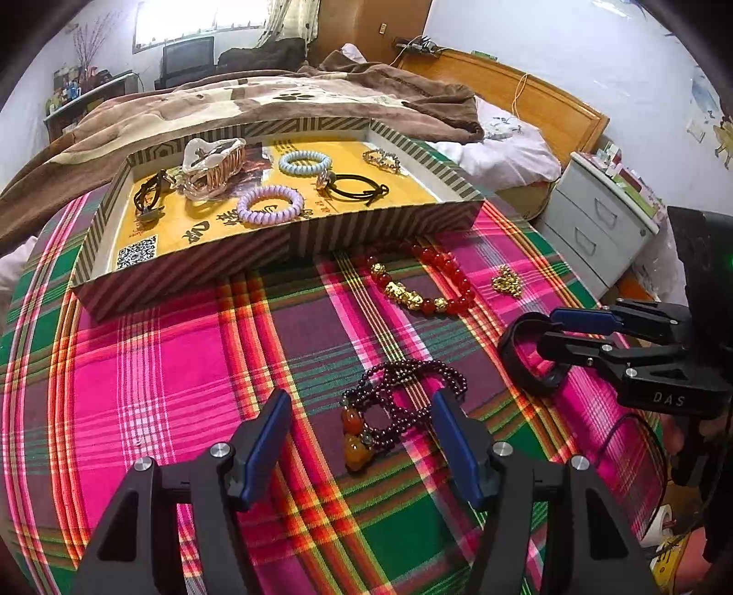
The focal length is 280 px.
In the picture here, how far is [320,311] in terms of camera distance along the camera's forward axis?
16.3 centimetres

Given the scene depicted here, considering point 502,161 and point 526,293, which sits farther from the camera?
point 502,161

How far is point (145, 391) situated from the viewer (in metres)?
0.11

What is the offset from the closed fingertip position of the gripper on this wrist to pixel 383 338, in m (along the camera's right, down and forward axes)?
(0.011, -0.024, 0.029)

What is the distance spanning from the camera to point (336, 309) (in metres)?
0.17

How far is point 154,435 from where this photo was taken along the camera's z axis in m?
0.10

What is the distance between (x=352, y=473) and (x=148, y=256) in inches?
7.82

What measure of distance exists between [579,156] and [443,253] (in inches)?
37.05

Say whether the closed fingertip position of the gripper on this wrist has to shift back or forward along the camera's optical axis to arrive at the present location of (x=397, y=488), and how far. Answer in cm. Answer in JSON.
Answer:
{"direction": "back", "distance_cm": 1.8}

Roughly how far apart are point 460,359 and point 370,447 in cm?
7.8

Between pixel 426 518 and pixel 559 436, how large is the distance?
0.10 metres

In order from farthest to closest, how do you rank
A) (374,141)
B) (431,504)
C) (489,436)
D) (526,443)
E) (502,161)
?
(502,161) → (374,141) → (526,443) → (431,504) → (489,436)

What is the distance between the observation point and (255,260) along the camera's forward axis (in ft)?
0.54

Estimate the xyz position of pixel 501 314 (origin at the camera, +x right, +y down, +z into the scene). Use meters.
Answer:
(0.100, -0.005, 0.189)

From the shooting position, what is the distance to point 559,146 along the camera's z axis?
883 mm

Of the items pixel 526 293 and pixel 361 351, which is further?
pixel 526 293

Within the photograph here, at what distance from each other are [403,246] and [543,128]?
1393 mm

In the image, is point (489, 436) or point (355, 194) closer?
point (489, 436)

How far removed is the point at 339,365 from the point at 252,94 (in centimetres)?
104.2

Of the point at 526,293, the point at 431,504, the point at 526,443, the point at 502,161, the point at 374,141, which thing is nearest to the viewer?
the point at 431,504

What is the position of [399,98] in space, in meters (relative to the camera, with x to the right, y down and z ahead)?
(0.152, -0.969, 0.935)

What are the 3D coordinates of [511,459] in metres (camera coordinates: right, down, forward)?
(0.045, 0.042, 0.070)

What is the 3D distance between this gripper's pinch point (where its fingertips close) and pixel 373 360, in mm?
24

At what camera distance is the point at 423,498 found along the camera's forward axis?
0.363ft

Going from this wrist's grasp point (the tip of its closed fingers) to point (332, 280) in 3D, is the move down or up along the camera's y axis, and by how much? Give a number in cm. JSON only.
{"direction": "up", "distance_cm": 6.1}

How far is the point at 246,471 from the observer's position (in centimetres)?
7.0

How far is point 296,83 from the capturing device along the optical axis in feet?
2.80
